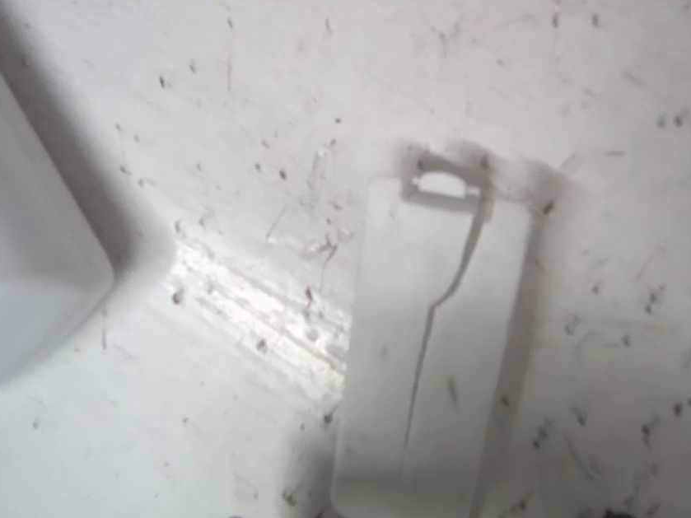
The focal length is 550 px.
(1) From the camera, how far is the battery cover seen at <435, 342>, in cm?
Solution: 9.7 cm
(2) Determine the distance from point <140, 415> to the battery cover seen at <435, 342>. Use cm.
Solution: 6.2 cm
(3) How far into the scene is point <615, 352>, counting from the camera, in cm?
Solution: 8.9 cm
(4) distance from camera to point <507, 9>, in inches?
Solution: 3.4 in
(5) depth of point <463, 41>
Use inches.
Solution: 3.5 in
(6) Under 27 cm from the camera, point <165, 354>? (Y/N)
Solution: Y
